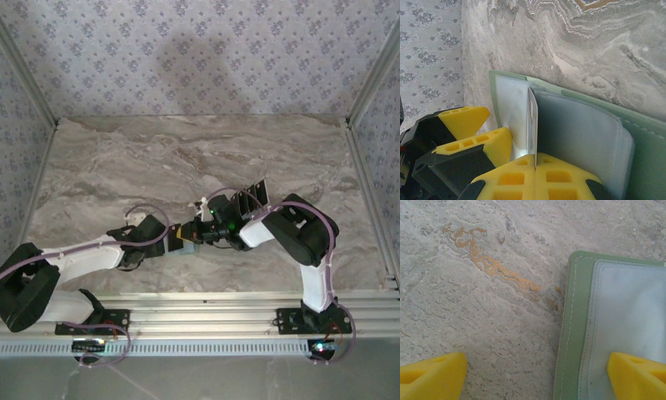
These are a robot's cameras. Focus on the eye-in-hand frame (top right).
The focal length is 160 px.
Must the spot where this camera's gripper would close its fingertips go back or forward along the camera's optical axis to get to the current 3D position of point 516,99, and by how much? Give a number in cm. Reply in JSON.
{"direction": "forward", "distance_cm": 4.7}

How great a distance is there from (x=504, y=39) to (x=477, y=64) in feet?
0.50

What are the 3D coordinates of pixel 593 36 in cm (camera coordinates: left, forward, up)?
(-2.6, 7.2, 2.8)

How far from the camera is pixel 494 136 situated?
13.6 cm

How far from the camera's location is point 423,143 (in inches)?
6.55

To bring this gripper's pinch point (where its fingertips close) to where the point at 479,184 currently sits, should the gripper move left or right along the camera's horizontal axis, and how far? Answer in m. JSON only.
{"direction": "left", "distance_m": 0.022}

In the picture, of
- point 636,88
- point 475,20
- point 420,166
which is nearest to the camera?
point 636,88

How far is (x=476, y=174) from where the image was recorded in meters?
0.12

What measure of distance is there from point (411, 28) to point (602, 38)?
567 mm

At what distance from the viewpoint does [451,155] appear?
0.12 m

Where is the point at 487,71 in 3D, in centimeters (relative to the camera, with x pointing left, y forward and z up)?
(6.8, 23.9, 4.2)

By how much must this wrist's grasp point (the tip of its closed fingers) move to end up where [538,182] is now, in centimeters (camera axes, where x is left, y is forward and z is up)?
(-0.1, -3.1, 0.4)

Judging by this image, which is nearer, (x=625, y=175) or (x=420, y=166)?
(x=625, y=175)

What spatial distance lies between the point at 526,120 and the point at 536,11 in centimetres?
8.1

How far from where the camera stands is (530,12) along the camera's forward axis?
0.12 metres

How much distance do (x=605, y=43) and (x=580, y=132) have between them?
1.73 inches

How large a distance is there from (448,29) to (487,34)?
359 mm

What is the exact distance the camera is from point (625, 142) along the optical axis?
0.06 m

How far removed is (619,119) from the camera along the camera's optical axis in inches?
2.54

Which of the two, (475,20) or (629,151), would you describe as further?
(475,20)

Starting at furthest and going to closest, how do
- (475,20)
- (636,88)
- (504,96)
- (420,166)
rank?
(475,20), (504,96), (420,166), (636,88)

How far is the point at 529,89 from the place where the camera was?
0.395ft

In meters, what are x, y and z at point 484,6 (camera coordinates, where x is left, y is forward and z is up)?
(0.069, 0.226, 0.131)

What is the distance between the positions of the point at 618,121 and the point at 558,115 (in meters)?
0.04

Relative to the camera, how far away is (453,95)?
575mm

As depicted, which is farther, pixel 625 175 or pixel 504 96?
pixel 504 96

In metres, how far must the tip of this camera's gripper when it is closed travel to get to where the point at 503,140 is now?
0.06
